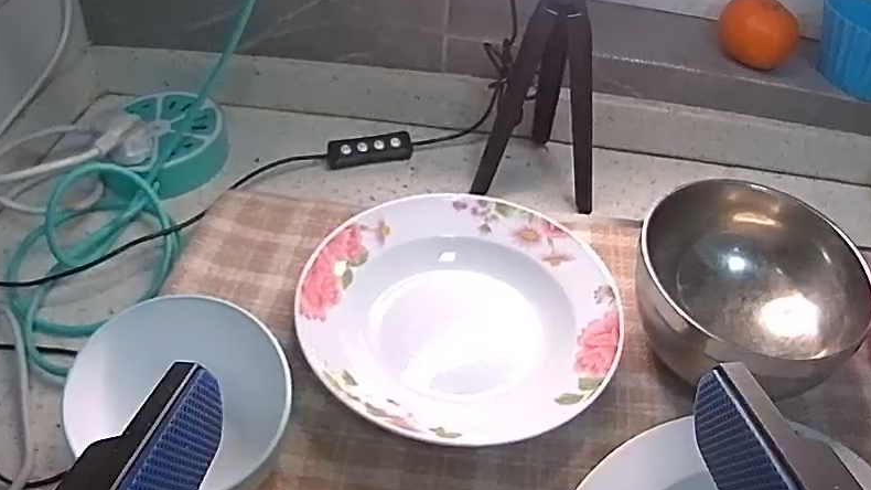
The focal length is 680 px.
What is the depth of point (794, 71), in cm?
57.5
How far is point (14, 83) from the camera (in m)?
0.488
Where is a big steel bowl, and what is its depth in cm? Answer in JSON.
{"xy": [743, 275], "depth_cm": 39.0}
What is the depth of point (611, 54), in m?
0.563
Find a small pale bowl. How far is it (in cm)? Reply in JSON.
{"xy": [125, 359], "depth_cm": 29.6}
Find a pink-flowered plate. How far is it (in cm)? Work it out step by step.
Location: (461, 319)
Opposite edges: (296, 320), (621, 320)
Span in pixels = 621 - 296 = 325 px
Actual span ≈ 17.6 cm
Depth = focal length · actual span / span in pixels = 680 · 17.6 / 325 = 36.8 cm
